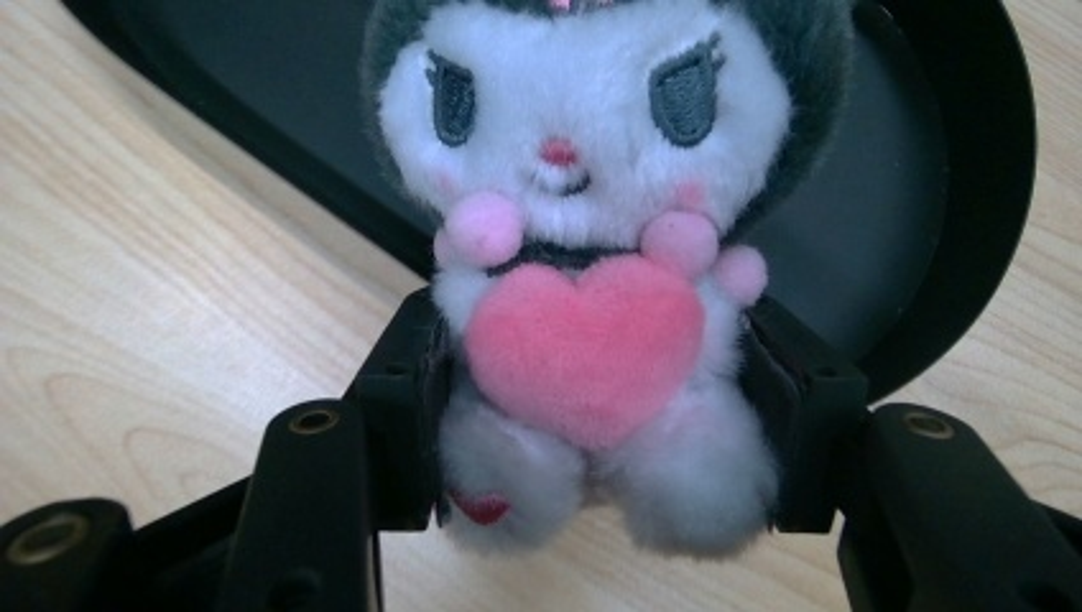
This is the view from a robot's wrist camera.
I'm wondering whether the pink felt heart at pixel (x=583, y=342) is less wide than 5 cm. (Y/N)
=> Y
the depth at the small plush toy at pixel (x=595, y=126)? Measure in cm.
=> 5.7 cm
the depth at the pink felt heart at pixel (x=583, y=342)? Measure in cm.
=> 5.9 cm
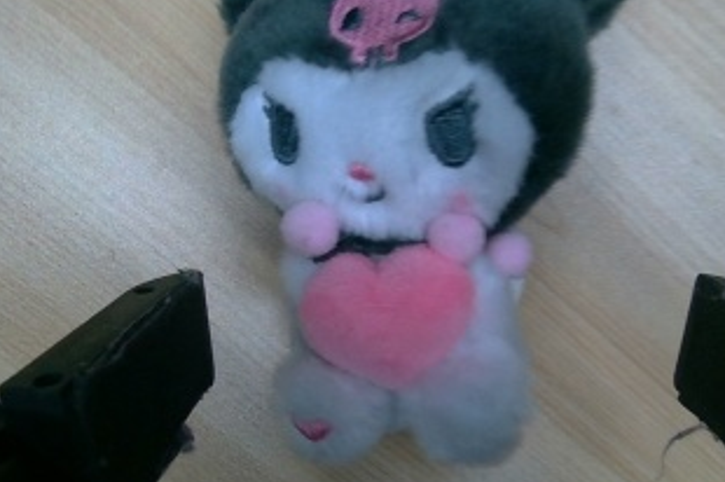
the depth at the small plush toy at pixel (x=405, y=97)? Measure in cm.
=> 8.4 cm
the depth at the pink felt heart at pixel (x=387, y=307)? Measure in cm.
=> 9.1 cm
